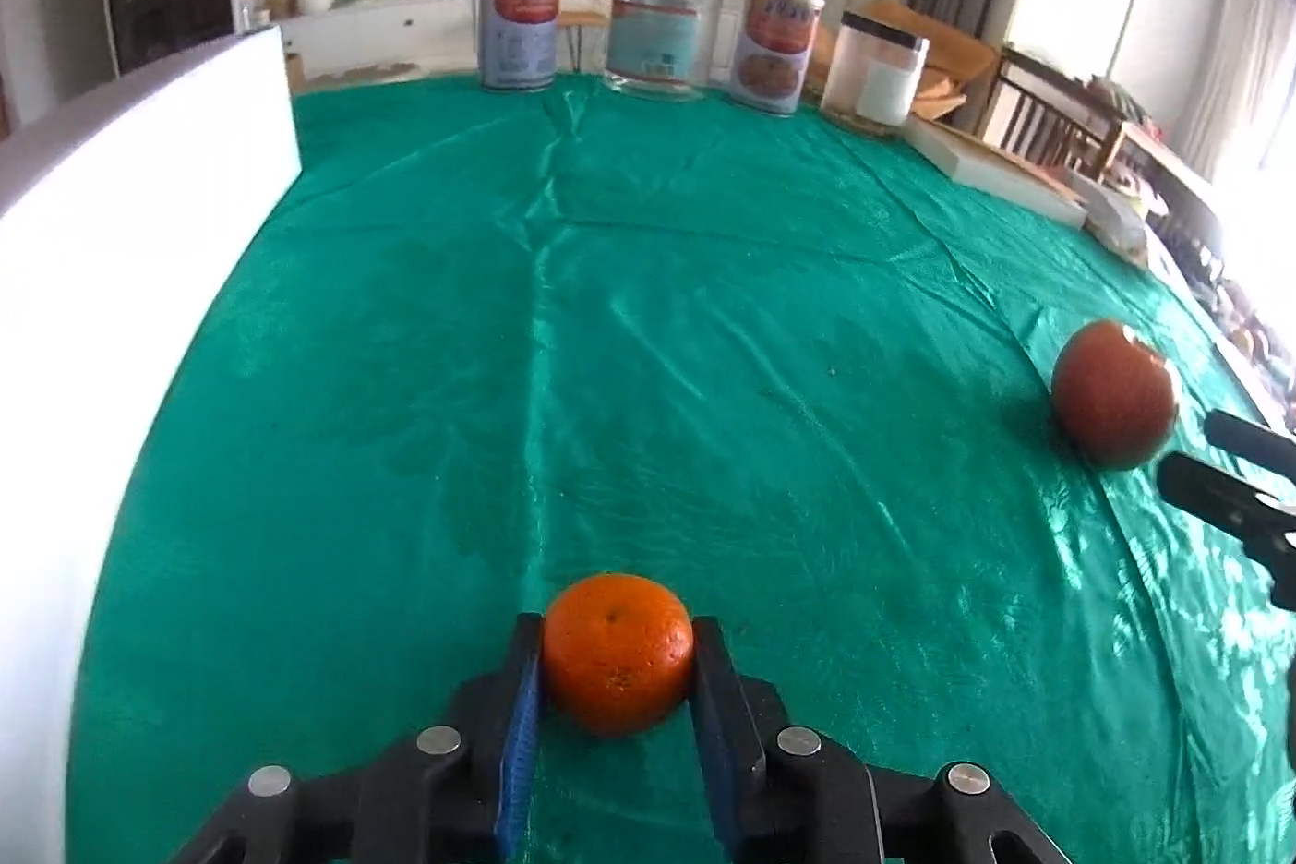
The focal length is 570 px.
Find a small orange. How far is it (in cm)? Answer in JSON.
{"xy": [618, 665], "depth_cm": 10.3}
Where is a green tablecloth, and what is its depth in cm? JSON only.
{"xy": [620, 292], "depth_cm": 21.2}
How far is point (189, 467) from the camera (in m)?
0.147
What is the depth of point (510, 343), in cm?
18.8
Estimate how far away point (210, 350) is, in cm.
17.7
